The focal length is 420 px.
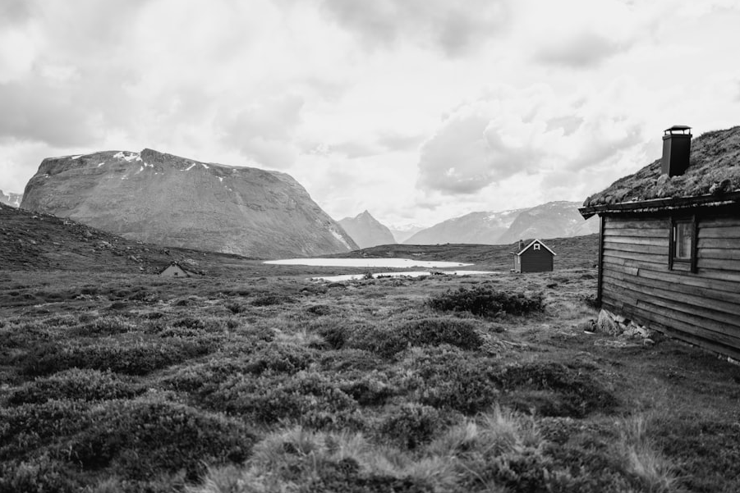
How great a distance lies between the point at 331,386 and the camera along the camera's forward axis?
9.25m

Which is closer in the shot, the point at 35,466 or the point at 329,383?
the point at 35,466

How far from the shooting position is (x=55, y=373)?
10.6 meters

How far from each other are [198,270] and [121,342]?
147 feet

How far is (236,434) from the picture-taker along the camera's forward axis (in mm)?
6904

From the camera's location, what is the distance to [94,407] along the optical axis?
8.00 m

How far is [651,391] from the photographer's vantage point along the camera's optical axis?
985cm

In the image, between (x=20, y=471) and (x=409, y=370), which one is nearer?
(x=20, y=471)

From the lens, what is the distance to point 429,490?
17.6ft

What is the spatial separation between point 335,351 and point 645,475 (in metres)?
8.35

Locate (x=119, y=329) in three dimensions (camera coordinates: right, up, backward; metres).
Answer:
(-9.42, -3.13, -15.42)

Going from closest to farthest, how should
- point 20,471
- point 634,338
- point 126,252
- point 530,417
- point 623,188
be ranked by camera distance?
1. point 20,471
2. point 530,417
3. point 634,338
4. point 623,188
5. point 126,252

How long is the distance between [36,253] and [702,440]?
65148 millimetres

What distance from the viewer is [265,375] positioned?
400 inches

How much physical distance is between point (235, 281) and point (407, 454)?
37533 mm

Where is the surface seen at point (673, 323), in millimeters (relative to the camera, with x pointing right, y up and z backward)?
(10550, -2706, -14742)

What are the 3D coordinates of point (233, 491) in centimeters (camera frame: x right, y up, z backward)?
(-171, -307, -517)

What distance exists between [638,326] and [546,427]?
11799 millimetres

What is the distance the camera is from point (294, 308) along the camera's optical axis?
22052 millimetres

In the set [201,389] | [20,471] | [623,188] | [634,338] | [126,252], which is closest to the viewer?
[20,471]

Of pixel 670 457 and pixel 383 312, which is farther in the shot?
pixel 383 312

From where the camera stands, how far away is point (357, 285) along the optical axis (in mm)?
38526

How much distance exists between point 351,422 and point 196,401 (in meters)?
3.56
